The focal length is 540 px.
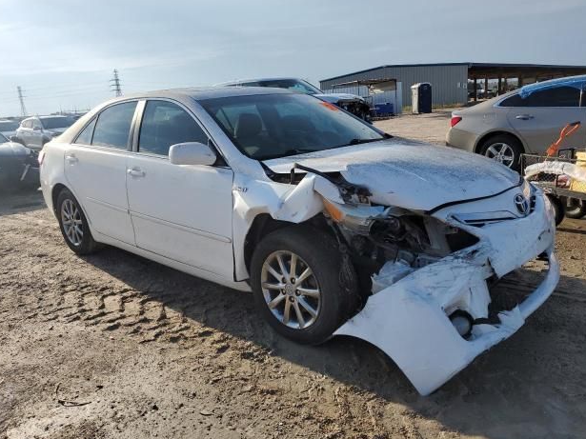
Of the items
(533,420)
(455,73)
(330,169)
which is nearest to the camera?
(533,420)

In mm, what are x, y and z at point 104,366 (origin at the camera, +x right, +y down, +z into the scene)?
(-1239, 963, 3539)

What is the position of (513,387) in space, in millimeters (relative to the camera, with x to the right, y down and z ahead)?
(1222, 931, 2994)

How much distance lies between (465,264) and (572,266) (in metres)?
2.36

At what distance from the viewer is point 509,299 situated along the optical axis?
3.70 m

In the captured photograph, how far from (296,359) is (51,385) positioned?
153 centimetres

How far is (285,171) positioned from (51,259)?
11.7 feet

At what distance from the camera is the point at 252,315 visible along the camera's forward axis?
13.5 feet

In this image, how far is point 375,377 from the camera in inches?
125

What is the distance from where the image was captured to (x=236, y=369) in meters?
3.38

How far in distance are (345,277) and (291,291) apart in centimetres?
42

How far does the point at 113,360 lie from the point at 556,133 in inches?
275

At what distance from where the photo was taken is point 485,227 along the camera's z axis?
3.17m

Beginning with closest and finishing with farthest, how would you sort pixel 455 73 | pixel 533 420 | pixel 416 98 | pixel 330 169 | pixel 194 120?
pixel 533 420
pixel 330 169
pixel 194 120
pixel 416 98
pixel 455 73

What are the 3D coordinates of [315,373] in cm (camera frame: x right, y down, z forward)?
(14, 94, 327)

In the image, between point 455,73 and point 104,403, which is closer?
point 104,403

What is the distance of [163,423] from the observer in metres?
2.91

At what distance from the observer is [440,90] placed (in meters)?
44.4

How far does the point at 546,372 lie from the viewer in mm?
3113

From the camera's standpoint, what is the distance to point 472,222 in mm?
3169

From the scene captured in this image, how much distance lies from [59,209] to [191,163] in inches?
109

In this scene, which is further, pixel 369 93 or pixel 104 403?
pixel 369 93
